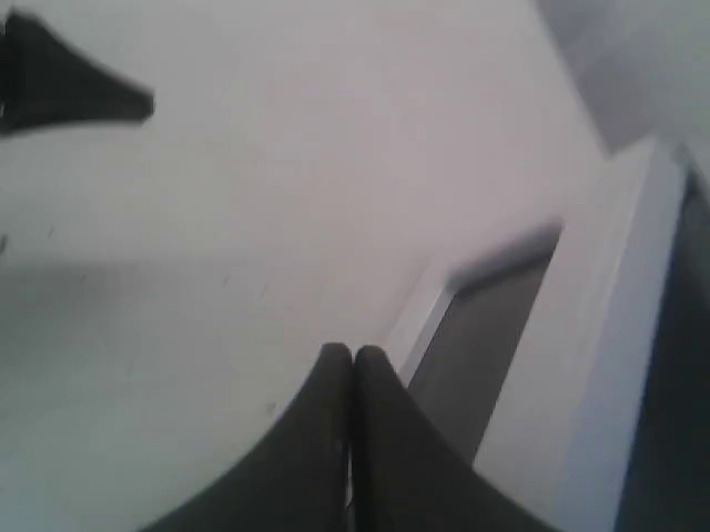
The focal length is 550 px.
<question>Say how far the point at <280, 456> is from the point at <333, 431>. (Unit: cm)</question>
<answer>The distance is about 1.0cm.</answer>
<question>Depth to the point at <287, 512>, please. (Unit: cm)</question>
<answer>6.1cm, roughly.</answer>
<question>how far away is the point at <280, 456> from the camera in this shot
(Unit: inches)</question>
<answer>3.0in from the camera.</answer>
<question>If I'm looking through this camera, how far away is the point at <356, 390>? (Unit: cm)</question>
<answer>Roughly 9.7cm.</answer>
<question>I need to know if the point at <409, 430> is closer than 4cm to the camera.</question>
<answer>No.</answer>
